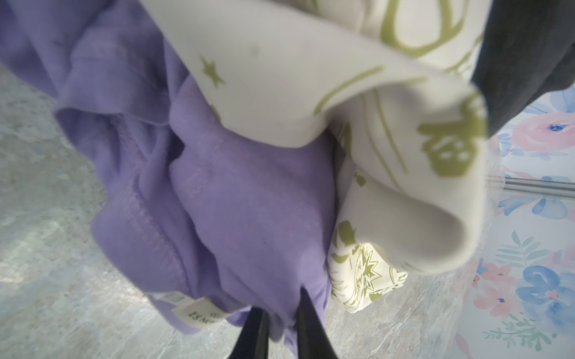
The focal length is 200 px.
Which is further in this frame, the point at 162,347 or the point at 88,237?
the point at 162,347

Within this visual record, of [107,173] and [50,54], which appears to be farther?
[107,173]

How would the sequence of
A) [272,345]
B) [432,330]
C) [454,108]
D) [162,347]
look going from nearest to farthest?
[454,108] < [162,347] < [272,345] < [432,330]

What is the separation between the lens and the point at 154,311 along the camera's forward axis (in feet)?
0.398

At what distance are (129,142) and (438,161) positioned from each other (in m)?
0.107

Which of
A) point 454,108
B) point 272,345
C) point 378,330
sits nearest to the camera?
point 454,108

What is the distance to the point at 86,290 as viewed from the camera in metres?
0.102

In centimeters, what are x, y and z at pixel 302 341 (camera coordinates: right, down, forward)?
(0.6, 4.8, 6.6)

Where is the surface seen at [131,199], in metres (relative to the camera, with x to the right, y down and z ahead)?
(-0.057, 0.006, 0.075)

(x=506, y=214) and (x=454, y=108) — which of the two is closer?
(x=454, y=108)

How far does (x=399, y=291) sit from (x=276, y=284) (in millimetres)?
322

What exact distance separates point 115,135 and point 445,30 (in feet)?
0.382

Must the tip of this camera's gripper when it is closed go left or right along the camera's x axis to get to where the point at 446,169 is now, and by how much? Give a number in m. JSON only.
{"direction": "right", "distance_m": 0.034}

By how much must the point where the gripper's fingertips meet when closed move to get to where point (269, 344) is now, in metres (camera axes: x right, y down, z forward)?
(-0.011, 0.082, 0.084)

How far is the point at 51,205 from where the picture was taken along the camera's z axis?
0.090 m

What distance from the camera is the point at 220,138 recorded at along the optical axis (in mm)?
69

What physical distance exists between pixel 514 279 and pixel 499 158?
0.339 m

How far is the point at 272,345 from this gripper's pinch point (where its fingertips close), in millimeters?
121

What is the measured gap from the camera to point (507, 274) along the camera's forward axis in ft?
1.949

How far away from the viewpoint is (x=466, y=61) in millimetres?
58

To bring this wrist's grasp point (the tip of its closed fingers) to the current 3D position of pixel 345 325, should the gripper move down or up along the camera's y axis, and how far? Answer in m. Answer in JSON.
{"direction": "down", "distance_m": 0.109}

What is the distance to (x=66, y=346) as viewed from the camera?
0.331 ft

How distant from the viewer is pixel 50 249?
0.304 feet

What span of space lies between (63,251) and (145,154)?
6.4 centimetres

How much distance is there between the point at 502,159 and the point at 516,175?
0.320ft

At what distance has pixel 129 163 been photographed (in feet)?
0.280

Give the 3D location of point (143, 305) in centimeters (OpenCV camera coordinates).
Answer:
(-8.2, 6.7, 11.7)
